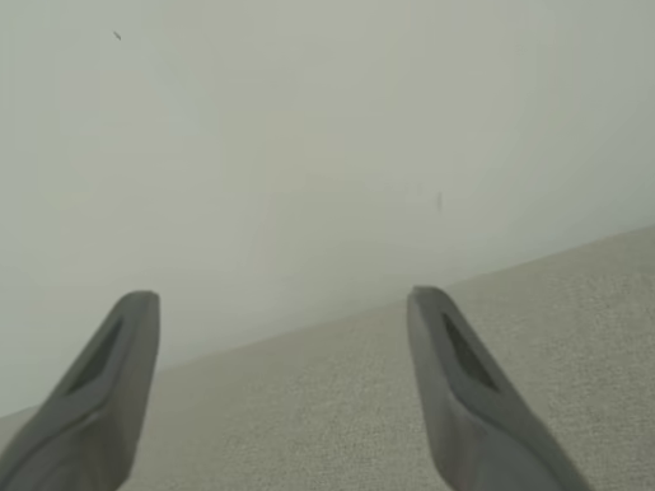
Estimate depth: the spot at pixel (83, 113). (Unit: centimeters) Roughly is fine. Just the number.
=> 57
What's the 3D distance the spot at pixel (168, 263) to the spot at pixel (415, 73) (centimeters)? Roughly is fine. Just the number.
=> 30
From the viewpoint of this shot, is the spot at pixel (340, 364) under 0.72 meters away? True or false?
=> True
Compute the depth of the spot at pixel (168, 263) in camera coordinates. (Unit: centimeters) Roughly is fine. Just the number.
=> 62
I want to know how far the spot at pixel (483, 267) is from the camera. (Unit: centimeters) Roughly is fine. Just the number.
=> 55
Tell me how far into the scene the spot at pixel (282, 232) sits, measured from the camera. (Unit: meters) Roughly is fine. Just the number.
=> 0.57
